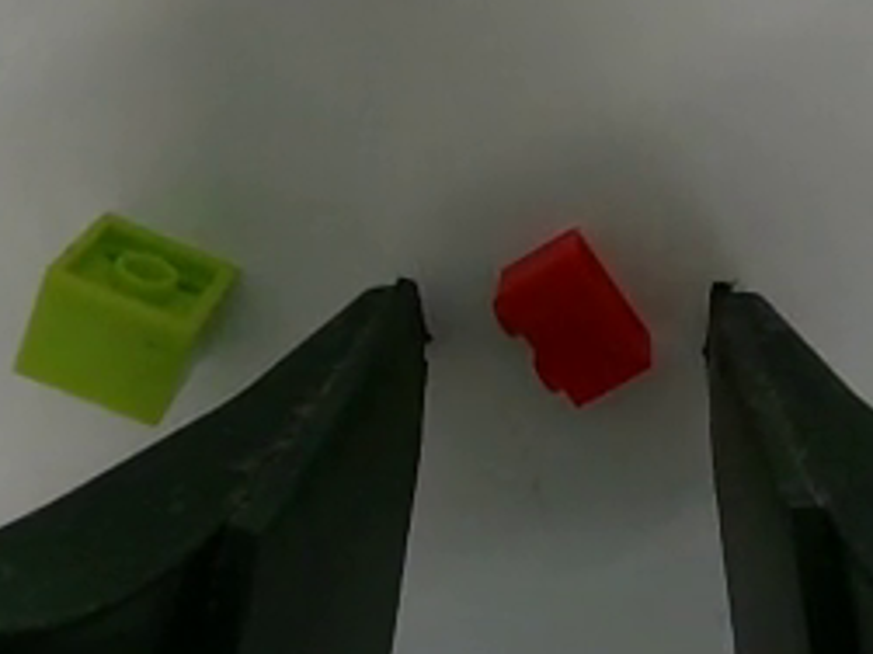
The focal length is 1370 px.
est. length of the tiny red lego seen at (572, 318) (cm):
1.7
the tiny red lego seen at (572, 318) width (real) (cm):
1.2
the yellow-green lego seen at (126, 318) width across (cm):
1.6
